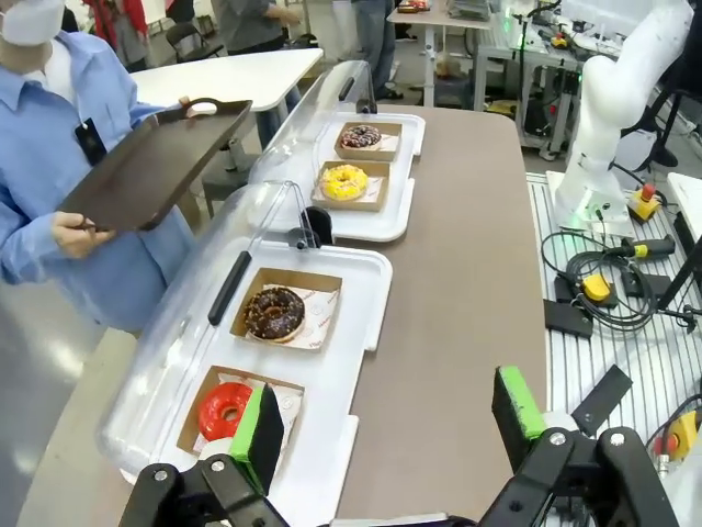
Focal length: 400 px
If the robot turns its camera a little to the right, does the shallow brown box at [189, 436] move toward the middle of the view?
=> No.
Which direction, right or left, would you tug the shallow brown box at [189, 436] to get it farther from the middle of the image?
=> Left.
